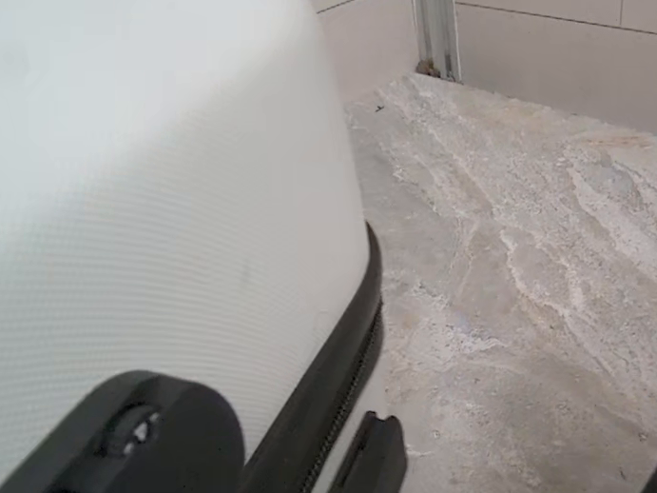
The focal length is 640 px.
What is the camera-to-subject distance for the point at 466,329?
1.140 feet

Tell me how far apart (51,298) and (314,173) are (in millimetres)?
78

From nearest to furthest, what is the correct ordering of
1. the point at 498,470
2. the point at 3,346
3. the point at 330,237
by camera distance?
the point at 3,346 → the point at 330,237 → the point at 498,470

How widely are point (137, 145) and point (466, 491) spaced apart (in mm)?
198

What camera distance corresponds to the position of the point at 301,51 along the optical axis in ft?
0.58

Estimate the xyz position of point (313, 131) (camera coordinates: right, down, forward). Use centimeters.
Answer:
(-0.2, -2.7, 17.8)

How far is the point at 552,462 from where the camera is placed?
0.859 ft

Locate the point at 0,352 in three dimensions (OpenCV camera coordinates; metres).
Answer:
(-0.051, 0.017, 0.113)

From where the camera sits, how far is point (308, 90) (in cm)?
17.8

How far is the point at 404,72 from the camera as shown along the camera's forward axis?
69.5 cm

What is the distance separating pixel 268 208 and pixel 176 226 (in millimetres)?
28

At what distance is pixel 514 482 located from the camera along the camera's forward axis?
0.26 metres

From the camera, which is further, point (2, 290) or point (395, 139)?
point (395, 139)

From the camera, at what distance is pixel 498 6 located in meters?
0.69

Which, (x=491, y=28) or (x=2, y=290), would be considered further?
(x=491, y=28)

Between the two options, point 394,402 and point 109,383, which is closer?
point 109,383

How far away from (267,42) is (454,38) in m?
0.63

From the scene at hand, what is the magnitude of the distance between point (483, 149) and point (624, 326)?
9.10 inches

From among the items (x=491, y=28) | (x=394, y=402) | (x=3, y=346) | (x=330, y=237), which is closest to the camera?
(x=3, y=346)

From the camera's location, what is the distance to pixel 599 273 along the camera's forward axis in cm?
35.8

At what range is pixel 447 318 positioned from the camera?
0.36 m

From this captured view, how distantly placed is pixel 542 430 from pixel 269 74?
0.20 meters

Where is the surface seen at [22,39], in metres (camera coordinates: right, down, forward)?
(-0.052, -0.033, 0.131)
